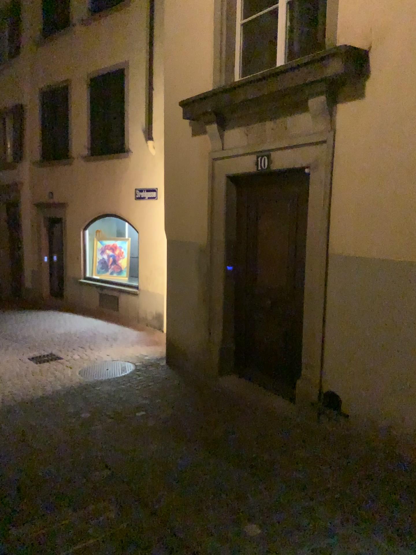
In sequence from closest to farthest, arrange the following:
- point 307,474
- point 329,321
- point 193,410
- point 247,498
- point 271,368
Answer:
point 247,498 → point 307,474 → point 329,321 → point 193,410 → point 271,368

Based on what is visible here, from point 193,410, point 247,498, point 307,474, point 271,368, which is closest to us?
point 247,498

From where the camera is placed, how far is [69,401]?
4707 mm

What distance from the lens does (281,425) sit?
409 cm

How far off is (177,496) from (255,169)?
3112mm

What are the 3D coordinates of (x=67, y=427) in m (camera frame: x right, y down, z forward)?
(-1.24, 1.37, 4.09)

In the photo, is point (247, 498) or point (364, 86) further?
point (364, 86)

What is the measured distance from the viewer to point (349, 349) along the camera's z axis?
386cm

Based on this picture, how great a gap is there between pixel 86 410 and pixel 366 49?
3979 mm

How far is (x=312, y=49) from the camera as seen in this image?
13.4 ft

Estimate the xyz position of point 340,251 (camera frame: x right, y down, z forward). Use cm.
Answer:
(112, -17, 390)

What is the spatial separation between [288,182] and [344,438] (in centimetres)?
238

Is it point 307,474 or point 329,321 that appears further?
point 329,321

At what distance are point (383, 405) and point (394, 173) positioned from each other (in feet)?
5.84

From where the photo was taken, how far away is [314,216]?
4.12m

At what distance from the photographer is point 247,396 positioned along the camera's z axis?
4809 millimetres

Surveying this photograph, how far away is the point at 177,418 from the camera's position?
169 inches

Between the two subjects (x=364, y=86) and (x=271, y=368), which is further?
(x=271, y=368)

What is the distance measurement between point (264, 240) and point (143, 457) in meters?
2.44

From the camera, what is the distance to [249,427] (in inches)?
160

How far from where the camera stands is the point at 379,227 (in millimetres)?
3561

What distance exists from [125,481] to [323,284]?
7.39 feet

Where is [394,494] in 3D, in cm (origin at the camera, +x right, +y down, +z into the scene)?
(119, 142, 295)
